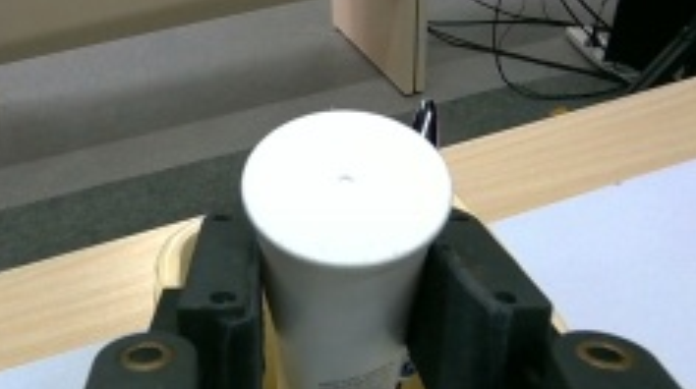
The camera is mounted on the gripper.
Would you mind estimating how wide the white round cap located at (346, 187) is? It measures about 2.9 centimetres.
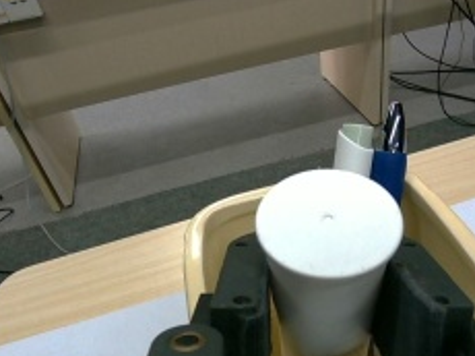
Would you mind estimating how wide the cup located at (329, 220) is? It measures about 2.4 centimetres.
